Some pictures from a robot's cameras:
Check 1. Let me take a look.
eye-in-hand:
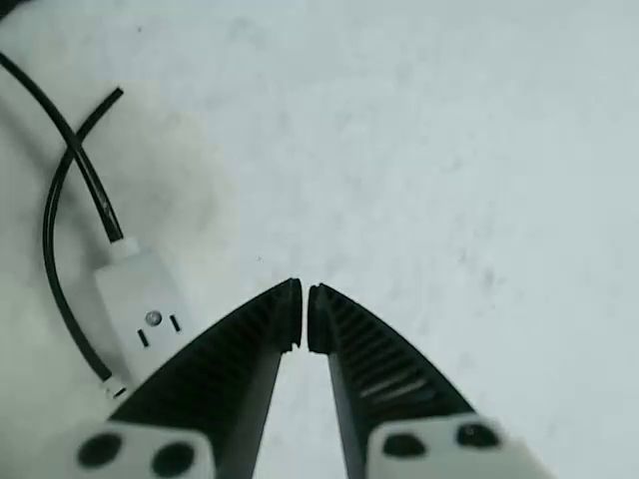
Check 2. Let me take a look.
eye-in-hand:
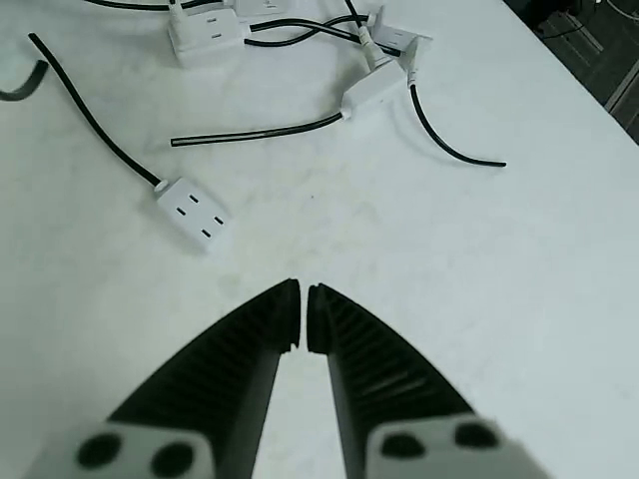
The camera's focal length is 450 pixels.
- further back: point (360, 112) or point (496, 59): point (496, 59)
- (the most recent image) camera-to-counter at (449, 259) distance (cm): 36.7
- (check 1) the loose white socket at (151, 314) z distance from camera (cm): 16.3
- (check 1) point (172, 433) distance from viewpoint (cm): 7.6
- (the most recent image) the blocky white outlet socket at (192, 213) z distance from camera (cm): 29.7
